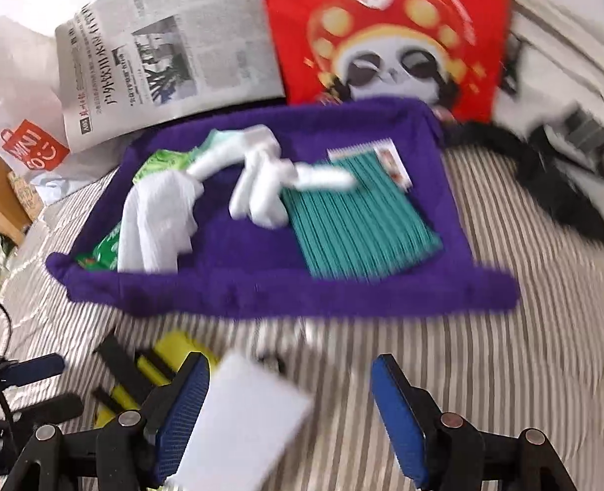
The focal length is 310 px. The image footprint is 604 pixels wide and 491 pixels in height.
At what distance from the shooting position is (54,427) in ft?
0.18

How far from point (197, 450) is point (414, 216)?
197 mm

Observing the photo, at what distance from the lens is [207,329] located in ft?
0.67

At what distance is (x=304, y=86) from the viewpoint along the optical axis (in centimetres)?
29.3

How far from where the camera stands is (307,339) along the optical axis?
19.1 cm

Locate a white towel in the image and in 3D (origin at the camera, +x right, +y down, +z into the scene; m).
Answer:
(155, 225), at (-0.116, -0.018, 0.223)

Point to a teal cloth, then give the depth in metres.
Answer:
(359, 225), 0.208 metres

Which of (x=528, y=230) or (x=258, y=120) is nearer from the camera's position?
(x=528, y=230)

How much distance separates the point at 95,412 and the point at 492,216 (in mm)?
367

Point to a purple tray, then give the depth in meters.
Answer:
(284, 289), 0.180 meters

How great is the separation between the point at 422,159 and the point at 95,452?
279 mm

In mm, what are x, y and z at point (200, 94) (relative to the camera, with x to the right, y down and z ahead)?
(-112, -175, 304)

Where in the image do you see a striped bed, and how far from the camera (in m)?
(507, 389), 0.145 m

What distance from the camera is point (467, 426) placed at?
2.53 inches

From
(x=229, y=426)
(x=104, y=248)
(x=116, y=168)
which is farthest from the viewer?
(x=116, y=168)

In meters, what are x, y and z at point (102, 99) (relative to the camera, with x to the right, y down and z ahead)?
(-0.235, -0.185, 0.281)

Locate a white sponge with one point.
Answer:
(245, 439)

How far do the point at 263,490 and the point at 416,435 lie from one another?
0.13 metres

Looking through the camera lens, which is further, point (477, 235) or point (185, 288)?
point (477, 235)

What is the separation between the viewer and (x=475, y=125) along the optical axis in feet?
0.89

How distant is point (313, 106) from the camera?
0.29m

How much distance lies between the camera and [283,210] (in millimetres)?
230
